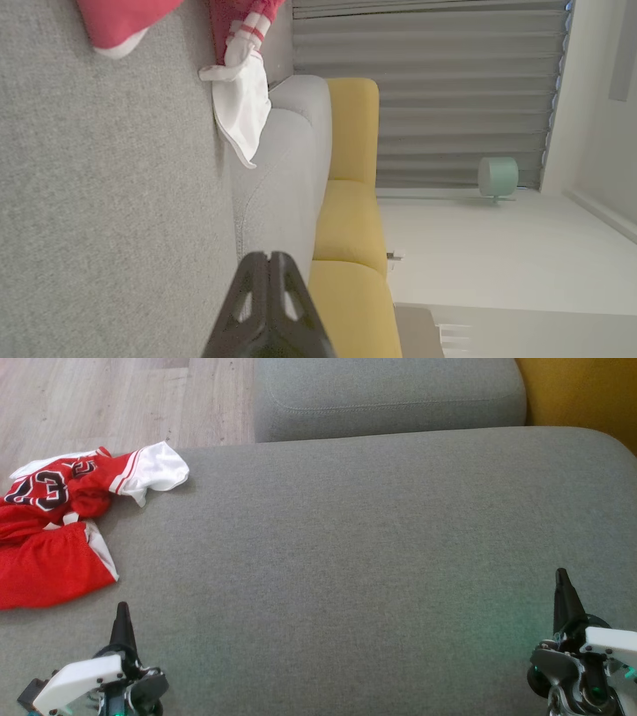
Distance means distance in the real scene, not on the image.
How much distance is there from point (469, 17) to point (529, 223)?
160.8cm

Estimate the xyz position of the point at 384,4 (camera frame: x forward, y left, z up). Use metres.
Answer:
(3.544, -0.493, 1.319)

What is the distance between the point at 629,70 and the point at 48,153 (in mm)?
3910

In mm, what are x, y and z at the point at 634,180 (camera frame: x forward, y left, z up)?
(3094, -2096, -20)

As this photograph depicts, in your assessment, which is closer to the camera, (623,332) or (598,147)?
(623,332)

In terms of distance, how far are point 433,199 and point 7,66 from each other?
367.5 centimetres

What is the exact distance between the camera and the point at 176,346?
0.239 meters

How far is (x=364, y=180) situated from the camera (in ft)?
9.743

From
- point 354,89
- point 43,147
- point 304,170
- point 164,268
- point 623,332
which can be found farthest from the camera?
point 354,89

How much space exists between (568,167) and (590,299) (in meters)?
1.929

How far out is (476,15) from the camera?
3539 mm

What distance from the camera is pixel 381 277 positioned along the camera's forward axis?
178.5 cm

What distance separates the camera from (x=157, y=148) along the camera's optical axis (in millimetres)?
226

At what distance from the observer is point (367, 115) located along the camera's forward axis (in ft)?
9.657

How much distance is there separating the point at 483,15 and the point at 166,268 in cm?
377.6

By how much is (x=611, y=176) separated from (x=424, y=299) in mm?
2117

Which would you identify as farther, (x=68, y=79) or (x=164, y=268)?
(x=164, y=268)

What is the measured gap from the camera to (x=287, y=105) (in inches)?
69.35

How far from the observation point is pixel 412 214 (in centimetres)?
330.4

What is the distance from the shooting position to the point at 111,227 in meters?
0.179

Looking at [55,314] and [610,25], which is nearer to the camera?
[55,314]

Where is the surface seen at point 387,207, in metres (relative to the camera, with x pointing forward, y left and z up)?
(3.449, -0.530, -0.225)

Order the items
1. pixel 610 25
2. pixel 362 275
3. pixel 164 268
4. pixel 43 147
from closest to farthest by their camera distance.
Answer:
1. pixel 43 147
2. pixel 164 268
3. pixel 362 275
4. pixel 610 25
